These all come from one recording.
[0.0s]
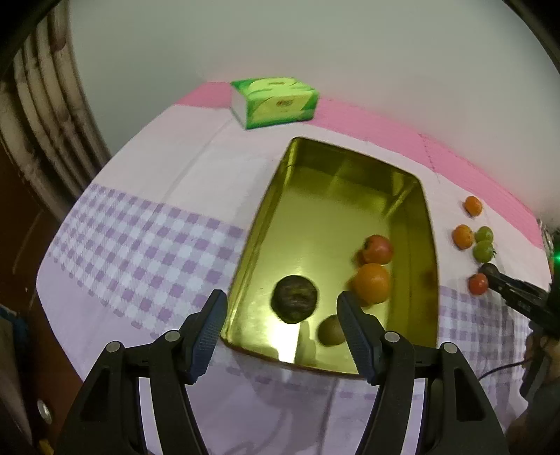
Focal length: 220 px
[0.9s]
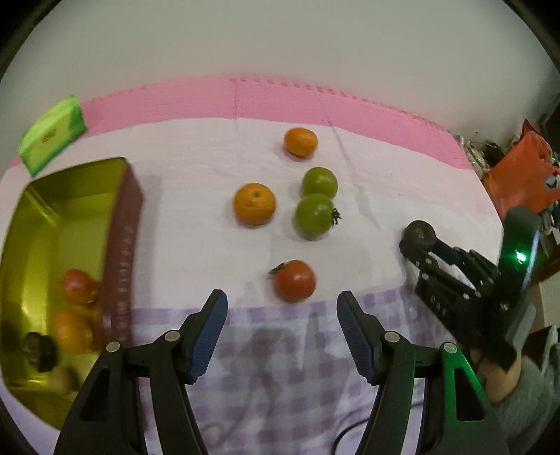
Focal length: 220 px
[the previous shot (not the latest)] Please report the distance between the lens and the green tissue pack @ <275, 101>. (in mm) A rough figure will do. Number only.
293

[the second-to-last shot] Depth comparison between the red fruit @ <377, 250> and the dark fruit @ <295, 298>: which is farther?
red fruit

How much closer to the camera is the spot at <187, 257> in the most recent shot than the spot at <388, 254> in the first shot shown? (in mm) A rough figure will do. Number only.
30

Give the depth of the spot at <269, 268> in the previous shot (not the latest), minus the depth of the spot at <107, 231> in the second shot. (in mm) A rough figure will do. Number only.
89

